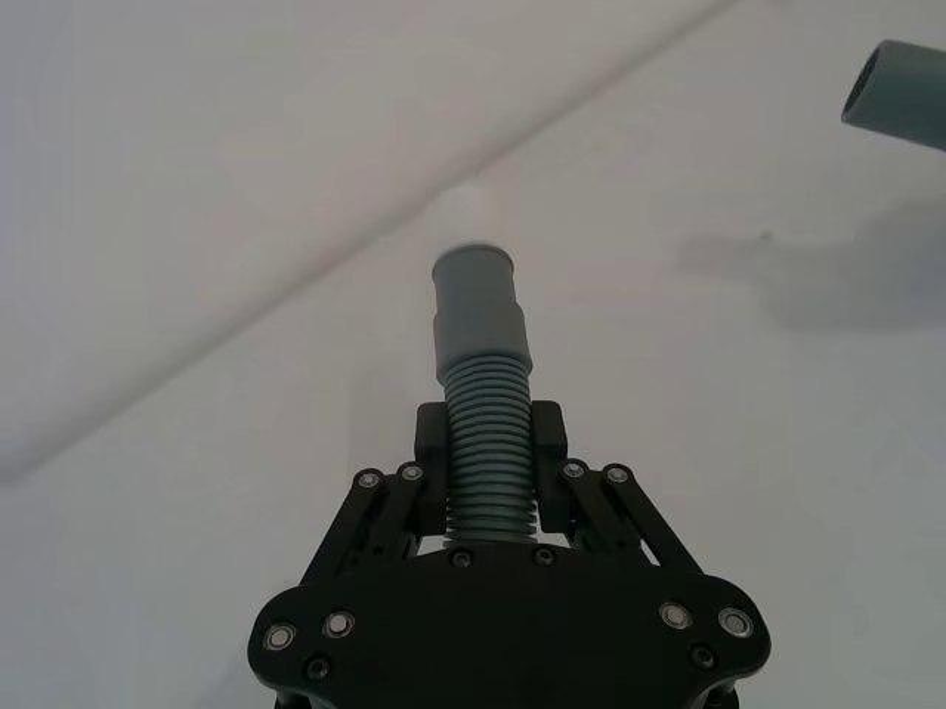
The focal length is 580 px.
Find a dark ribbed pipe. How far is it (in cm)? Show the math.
Position in the image: (487, 460)
Endpoints: (446, 396), (530, 391)
Size in the image = √((530 - 446)² + (396 - 391)²) = 84 px
True size ≈ 2.4 cm
Distance = focal length · true size / size in the image = 580 · 2.4 / 84 = 16.6 cm
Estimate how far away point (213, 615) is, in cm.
21.0
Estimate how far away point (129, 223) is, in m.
0.259
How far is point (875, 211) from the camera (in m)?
0.293
